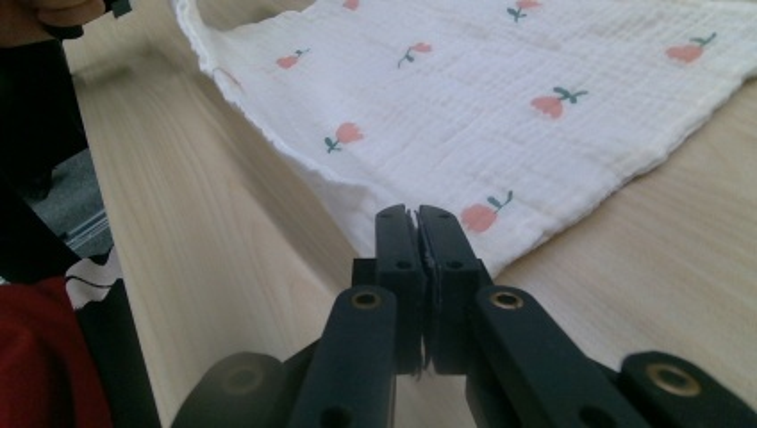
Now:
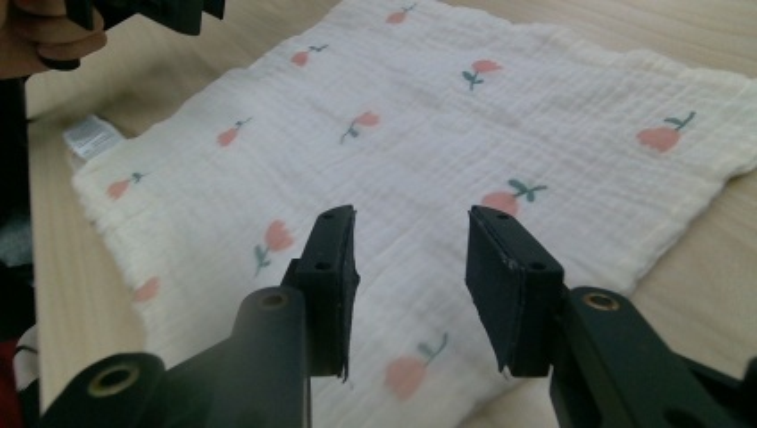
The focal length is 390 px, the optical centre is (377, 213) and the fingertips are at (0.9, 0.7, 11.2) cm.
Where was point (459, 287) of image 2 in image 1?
[518, 161]
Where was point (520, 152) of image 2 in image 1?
[562, 68]
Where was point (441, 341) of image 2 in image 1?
[507, 197]
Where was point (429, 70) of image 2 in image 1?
[475, 8]
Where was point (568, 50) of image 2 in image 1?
out of view
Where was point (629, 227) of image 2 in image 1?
[661, 116]
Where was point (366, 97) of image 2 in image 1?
[418, 31]
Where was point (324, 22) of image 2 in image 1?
out of view
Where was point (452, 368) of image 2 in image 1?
[519, 212]
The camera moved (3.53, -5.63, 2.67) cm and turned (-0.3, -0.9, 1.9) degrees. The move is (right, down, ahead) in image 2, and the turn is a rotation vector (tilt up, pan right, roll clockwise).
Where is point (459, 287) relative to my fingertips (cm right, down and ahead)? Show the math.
In image 1: (518, 161)
Lens distortion: small
With the camera's turn undone = (518, 161) rotated by (0.3, 0.9, -1.9) degrees = (523, 154)
Disparity in y = 154 - 287 = -133 px
Pixels from centre = 154 - 213 = -59 px
Depth = (focal length · move down - pixels from centre · move ahead) / disparity = (390 · (-5.63) - (-59) · 2.67) / (-133) = (-2195.7 - (-157.53)) / (-133) = -2038.17 / (-133) = 15.3 cm
Right of the camera = (x - centre x) · depth / focal length = (459 - 377) · 15.3 / 390 = 3.2 cm
Down from the camera = (y - centre y) · depth / focal length = (287 - 213) · 15.3 / 390 = 2.9 cm
Offset = (right, down, depth) - fingertips = (3.2, 2.9, 15.3) - (0.9, 0.7, 11.2) = (2.3, 2.2, 4.1) cm
Between the fingers? no
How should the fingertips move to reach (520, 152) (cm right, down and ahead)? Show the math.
In image 1: (562, 68)
Lens distortion: small
With the camera's turn undone = (562, 68) rotated by (0.3, 0.9, -1.9) degrees = (565, 58)
Disparity in y = 58 - 152 = -94 px
Pixels from centre = 58 - 213 = -155 px
Depth = (focal length · move down - pixels from centre · move ahead) / disparity = (390 · (-5.63) - (-155) · 2.67) / (-94) = (-2195.7 - (-413.85)) / (-94) = -1781.85 / (-94) = 19.0 cm
Right of the camera = (x - centre x) · depth / focal length = (520 - 377) · 19.0 / 390 = 7.0 cm
Down from the camera = (y - centre y) · depth / focal length = (152 - 213) · 19.0 / 390 = -3.0 cm
Offset = (right, down, depth) - fingertips = (7.0, -3.0, 19.0) - (0.9, 0.7, 11.2) = (6.1, -3.7, 7.8) cm
Between the fingers? no
